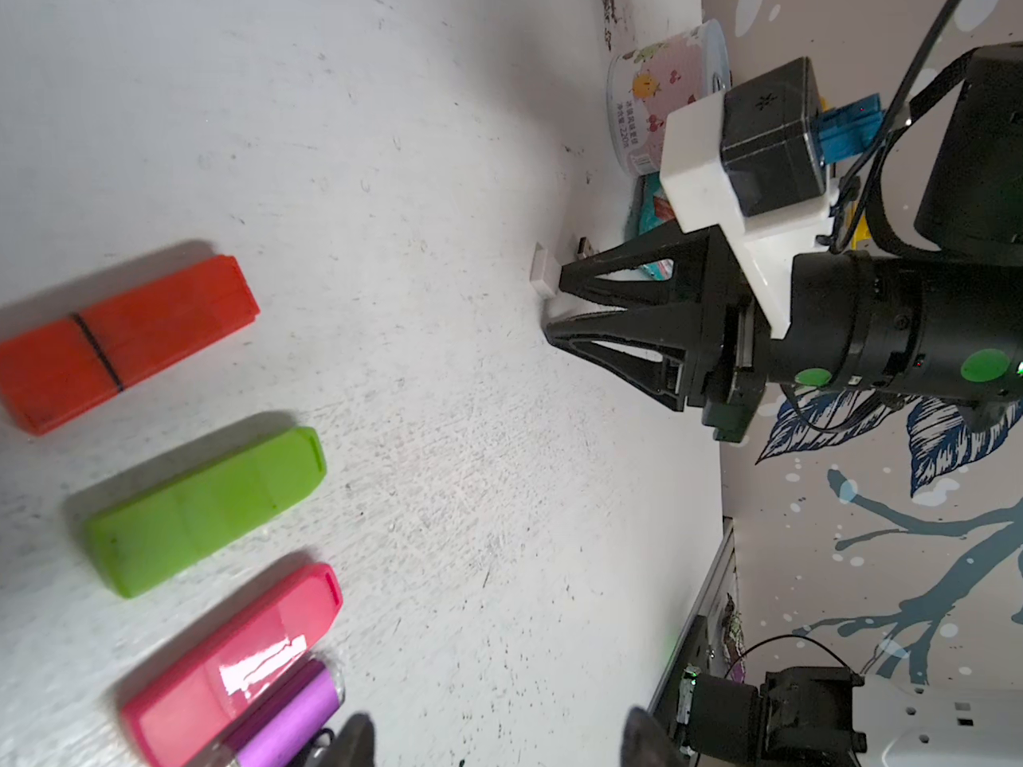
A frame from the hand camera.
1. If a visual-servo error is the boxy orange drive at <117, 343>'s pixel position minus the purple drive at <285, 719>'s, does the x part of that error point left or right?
Left.
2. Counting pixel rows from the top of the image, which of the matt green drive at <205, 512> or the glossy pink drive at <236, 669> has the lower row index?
The matt green drive.
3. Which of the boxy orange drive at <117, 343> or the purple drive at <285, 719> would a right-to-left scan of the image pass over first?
The purple drive.
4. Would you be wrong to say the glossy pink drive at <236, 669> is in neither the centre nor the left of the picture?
Yes.
